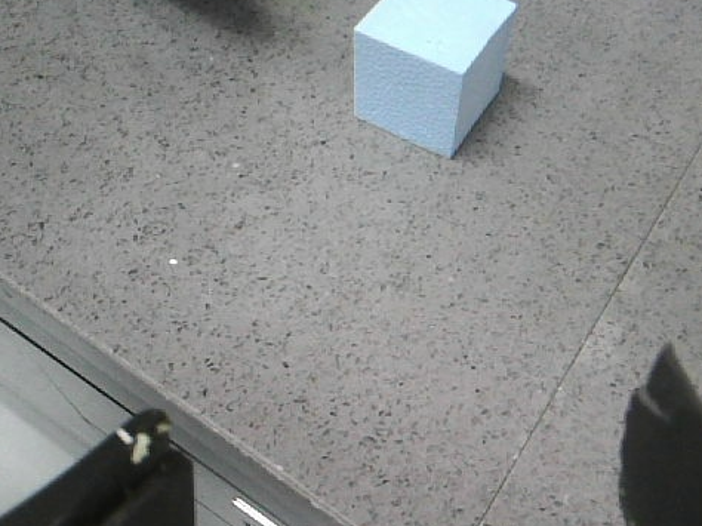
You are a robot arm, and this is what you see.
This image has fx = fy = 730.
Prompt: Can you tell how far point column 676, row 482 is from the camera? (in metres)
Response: about 0.094 metres

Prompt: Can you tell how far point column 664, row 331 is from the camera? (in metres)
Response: about 0.325 metres

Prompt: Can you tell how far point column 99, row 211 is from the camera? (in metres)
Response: about 0.360 metres

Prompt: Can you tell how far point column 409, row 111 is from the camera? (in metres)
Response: about 0.368 metres

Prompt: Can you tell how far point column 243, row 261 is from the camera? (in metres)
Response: about 0.345 metres

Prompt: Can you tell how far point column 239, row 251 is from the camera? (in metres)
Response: about 0.348 metres

